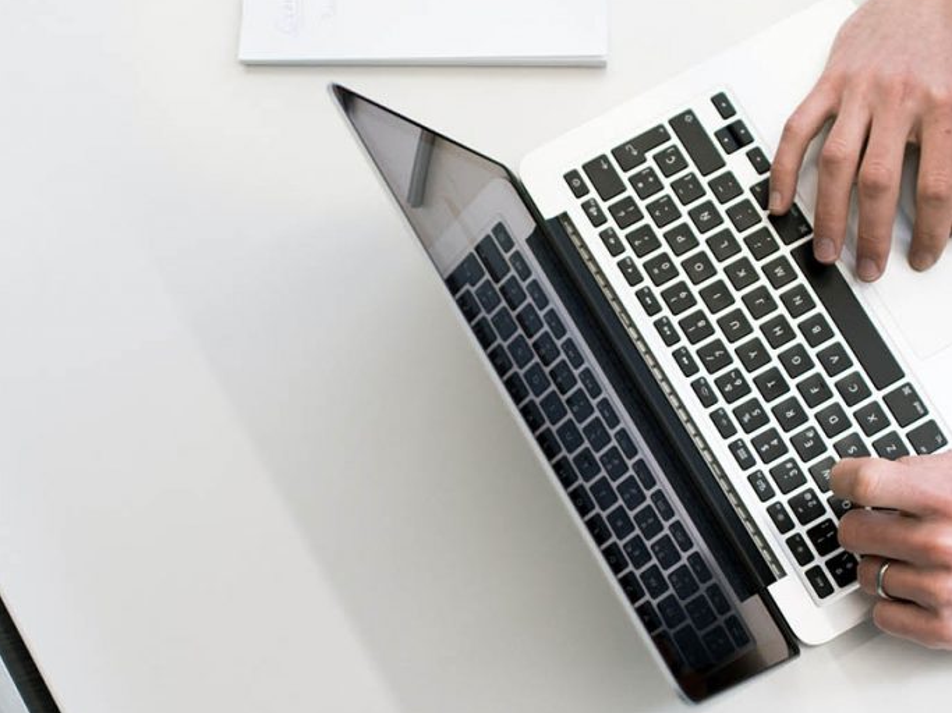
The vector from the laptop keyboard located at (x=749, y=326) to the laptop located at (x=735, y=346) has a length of 14 millimetres.
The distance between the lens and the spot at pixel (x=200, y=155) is 935 millimetres.
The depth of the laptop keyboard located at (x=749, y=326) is 861 millimetres.
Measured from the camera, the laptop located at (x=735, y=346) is 857 millimetres away.
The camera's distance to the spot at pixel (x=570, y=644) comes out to 859 millimetres.
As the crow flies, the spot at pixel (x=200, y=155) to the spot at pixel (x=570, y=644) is 353 millimetres.
